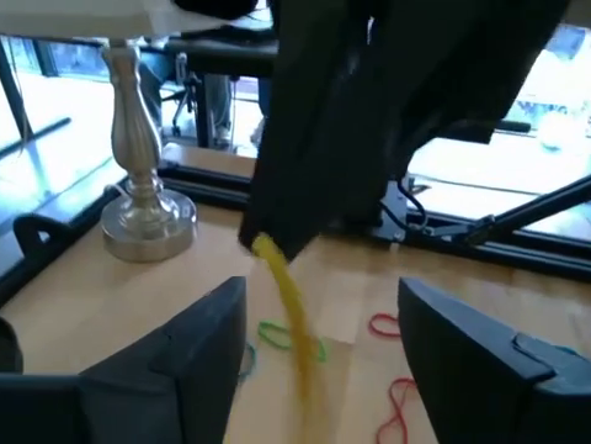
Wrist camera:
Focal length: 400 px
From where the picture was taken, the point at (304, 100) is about 8.7 centimetres away.
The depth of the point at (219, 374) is 7.7 centimetres.
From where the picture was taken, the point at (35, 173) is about 231.1 centimetres away.
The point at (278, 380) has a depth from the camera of 38.1 centimetres.
